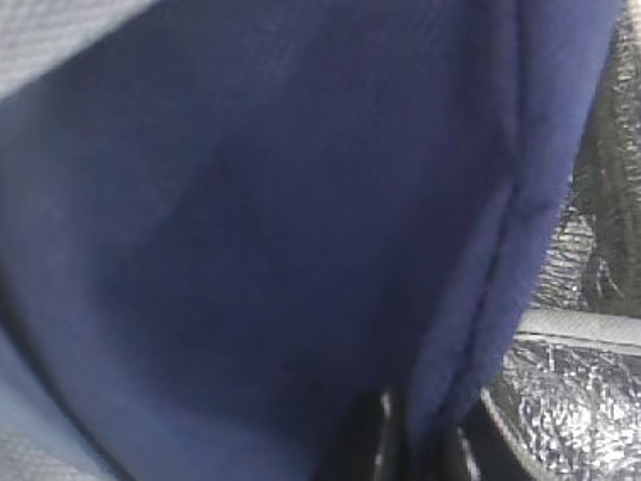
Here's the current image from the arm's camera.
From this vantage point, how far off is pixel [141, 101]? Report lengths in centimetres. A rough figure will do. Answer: 12 cm
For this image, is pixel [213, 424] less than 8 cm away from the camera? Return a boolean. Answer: False
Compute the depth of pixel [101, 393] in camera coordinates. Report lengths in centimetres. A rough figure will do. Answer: 13 cm
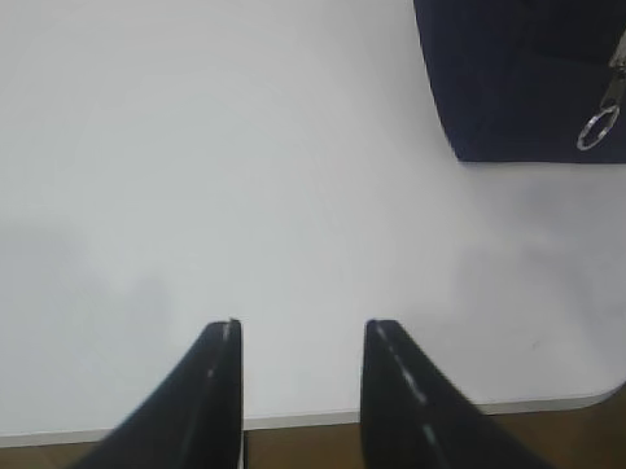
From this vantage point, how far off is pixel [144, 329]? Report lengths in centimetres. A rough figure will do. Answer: 35 cm
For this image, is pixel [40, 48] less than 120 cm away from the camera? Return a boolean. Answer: True
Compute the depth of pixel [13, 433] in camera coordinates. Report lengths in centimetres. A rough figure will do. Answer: 32 cm
